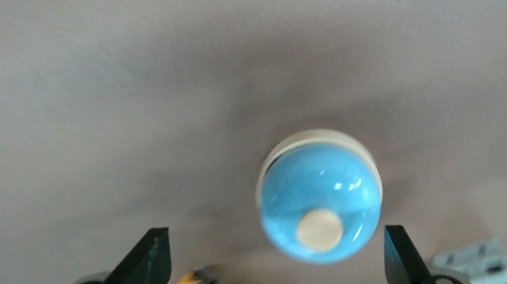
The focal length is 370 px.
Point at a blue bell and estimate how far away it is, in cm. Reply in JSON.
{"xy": [320, 197], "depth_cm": 15.6}
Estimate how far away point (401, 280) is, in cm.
12.3
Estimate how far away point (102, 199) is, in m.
0.21
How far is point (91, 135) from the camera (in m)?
0.20
